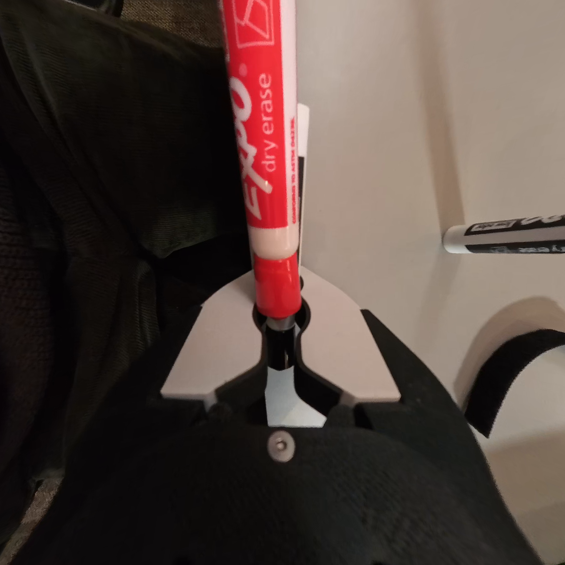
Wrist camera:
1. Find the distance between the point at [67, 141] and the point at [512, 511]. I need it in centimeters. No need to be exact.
~46 centimeters
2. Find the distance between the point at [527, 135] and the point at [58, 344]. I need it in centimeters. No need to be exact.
~36 centimeters
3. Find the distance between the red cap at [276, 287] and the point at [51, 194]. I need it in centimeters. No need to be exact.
~20 centimeters
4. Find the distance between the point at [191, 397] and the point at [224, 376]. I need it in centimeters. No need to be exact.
~1 centimeter
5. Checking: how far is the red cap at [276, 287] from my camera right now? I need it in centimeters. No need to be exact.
~8 centimeters
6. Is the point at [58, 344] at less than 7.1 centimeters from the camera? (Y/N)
N
